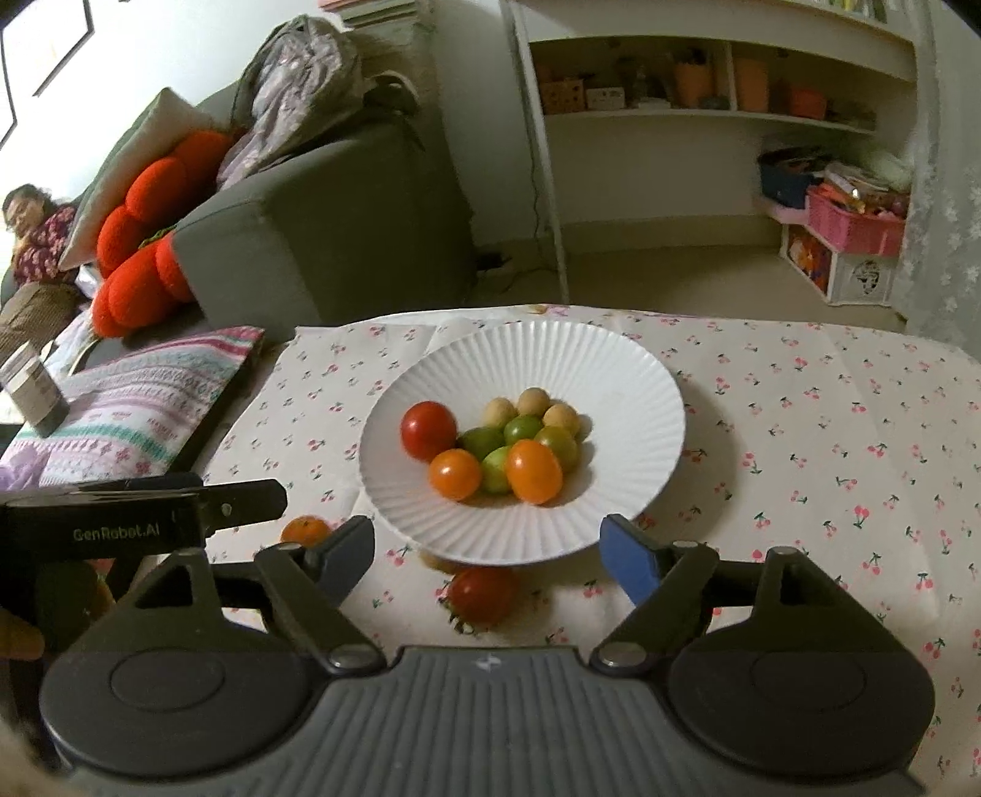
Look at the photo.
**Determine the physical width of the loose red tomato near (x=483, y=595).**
3.8 centimeters, roughly.

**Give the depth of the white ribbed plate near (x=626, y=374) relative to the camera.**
It's 30.8 centimeters away.

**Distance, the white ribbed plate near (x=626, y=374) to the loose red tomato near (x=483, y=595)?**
About 17.9 centimeters.

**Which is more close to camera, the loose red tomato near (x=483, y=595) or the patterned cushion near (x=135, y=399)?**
Should be the loose red tomato.

